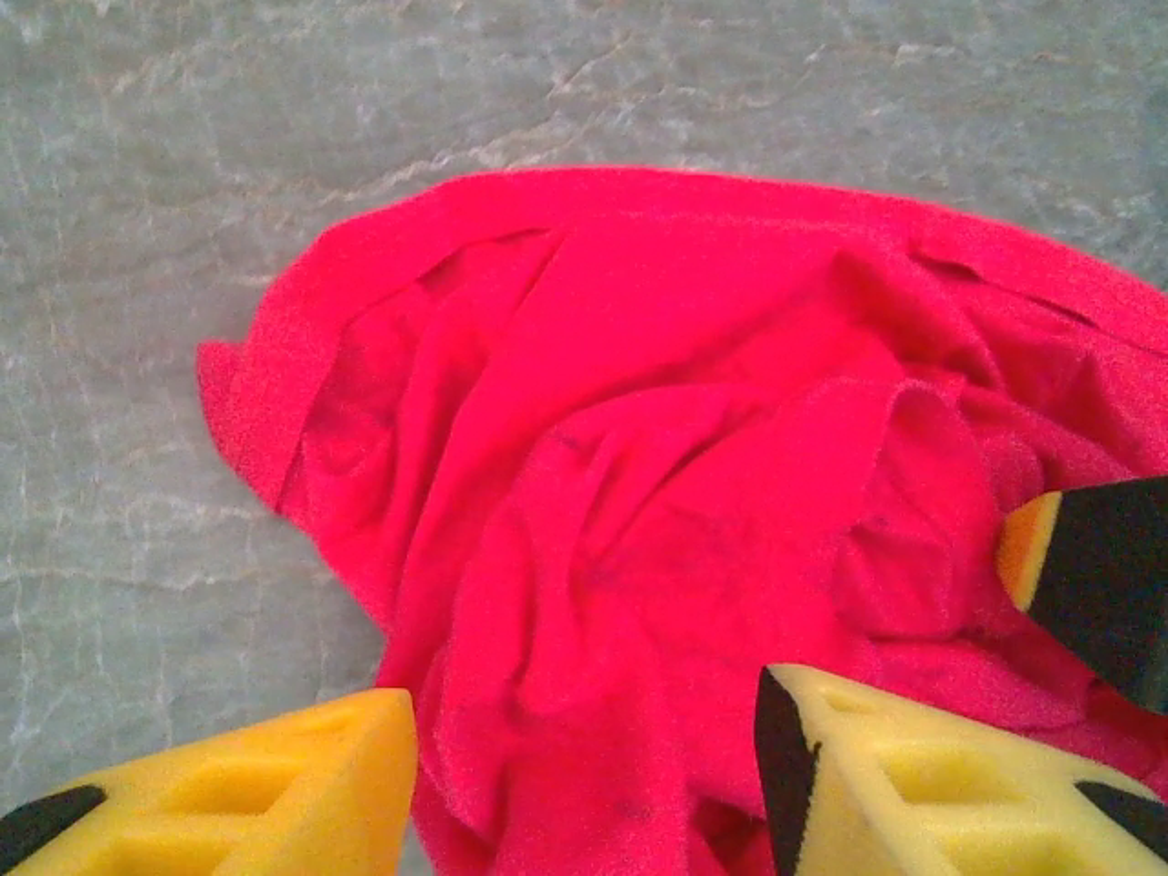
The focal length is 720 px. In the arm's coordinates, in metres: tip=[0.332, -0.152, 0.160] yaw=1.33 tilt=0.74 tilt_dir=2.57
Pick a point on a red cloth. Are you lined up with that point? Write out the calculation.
Red cloth: at (630, 438)
Spot straight below the gripper: (491, 667)
Error right in the image ≈ 0.040 m
Error up in the image ≈ 0.061 m
Image right, in the arm's axes = (cos(yaw), sin(yaw)) = (cos(1.33), sin(1.33)) = (0.238, 0.971)
Image up, in the arm's axes = (-sin(yaw), cos(yaw)) = (-0.971, 0.238)
Move = error right * image right + error up * image up = 0.040 * (0.238, 0.971) + 0.061 * (-0.971, 0.238) = (-0.050, 0.053) m
New position = tip + move = (0.332, -0.152) + (-0.050, 0.053) = (0.282, -0.099) m
Distance to move = sqrt((-0.050)^2 + 0.053^2) = 0.073 m
Lined up (within 0.02 m)? 0.073 >= 0.02, so no
